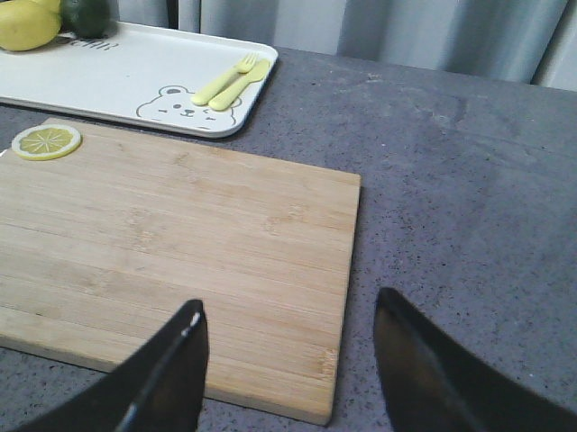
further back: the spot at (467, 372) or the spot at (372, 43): the spot at (372, 43)
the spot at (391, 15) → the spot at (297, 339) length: 56.7 cm
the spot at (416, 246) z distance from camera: 38.5 cm
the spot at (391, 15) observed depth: 68.3 cm
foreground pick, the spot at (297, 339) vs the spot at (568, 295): the spot at (297, 339)
